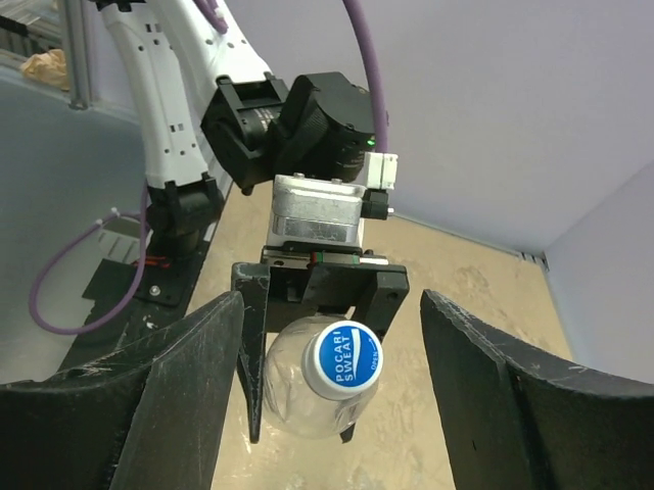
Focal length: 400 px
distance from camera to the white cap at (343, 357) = 16.0 cm.
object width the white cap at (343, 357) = 3.3 cm.
